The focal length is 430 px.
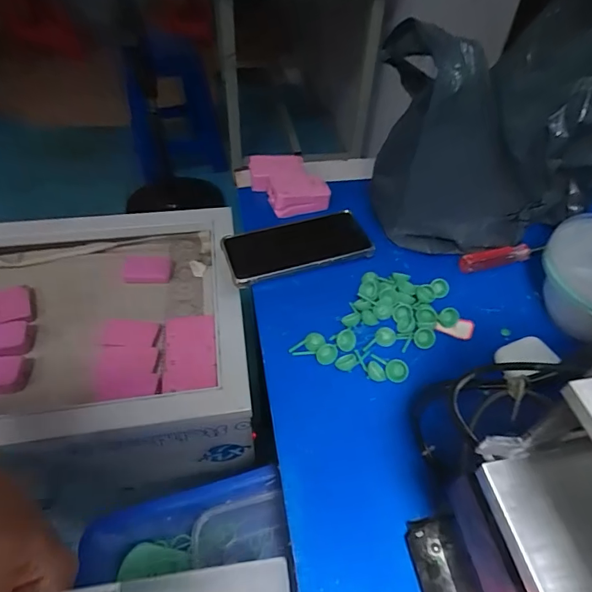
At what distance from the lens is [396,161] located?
0.45 metres

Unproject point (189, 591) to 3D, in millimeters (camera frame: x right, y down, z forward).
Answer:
(-62, 173, 256)

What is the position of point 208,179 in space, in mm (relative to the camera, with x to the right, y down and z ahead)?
(-405, -538, 2012)

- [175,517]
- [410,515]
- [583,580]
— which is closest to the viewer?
[583,580]

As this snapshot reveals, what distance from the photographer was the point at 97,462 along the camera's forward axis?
548 mm

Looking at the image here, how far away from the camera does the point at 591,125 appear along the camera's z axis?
0.41 metres

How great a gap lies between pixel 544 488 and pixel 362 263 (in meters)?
0.34

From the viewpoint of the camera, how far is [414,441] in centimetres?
34.8

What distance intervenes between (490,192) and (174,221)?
53.9 cm

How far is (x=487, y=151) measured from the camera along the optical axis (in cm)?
39.1

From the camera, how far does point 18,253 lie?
0.74 meters

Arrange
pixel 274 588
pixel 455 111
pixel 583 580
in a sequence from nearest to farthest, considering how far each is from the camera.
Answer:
pixel 583 580 < pixel 274 588 < pixel 455 111

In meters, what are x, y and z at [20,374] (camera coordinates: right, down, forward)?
(-0.364, 0.104, 0.583)

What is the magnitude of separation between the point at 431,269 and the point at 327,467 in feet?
0.82

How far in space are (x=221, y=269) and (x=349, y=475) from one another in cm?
44.9

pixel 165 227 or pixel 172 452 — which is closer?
pixel 172 452

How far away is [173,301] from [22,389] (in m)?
0.23

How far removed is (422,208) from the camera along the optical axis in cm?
44.3

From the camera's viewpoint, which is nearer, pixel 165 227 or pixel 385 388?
pixel 385 388

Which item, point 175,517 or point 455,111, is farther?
point 175,517

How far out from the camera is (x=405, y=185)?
1.464 feet

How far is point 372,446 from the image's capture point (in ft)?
1.14

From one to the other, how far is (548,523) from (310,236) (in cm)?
39.8
